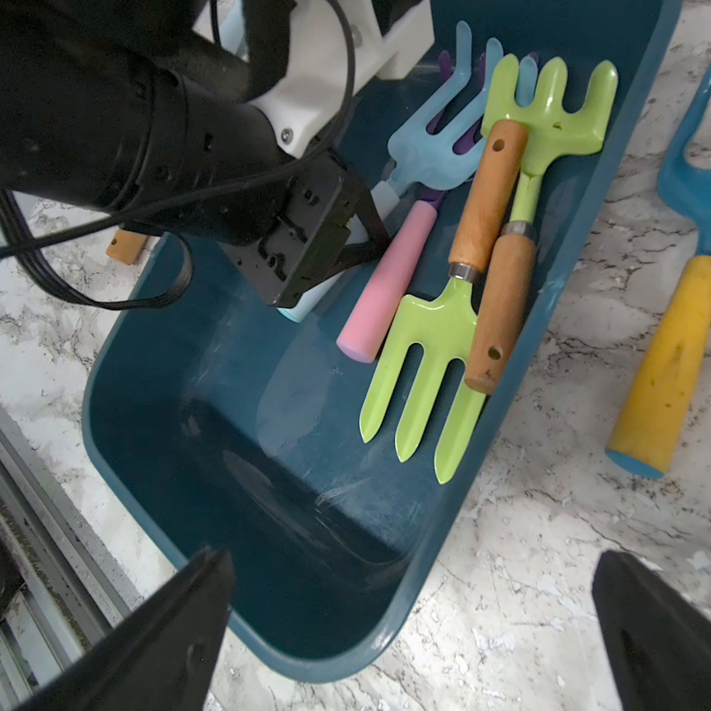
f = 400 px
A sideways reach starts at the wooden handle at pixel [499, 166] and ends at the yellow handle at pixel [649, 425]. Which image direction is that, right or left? right
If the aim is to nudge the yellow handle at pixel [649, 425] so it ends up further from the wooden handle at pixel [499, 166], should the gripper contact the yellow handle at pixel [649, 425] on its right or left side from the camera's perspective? left
